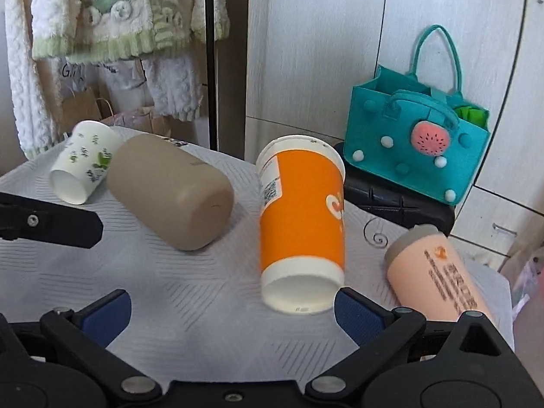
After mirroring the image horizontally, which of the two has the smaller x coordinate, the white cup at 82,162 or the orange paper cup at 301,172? the orange paper cup
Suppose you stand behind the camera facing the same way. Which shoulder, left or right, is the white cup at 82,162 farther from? right
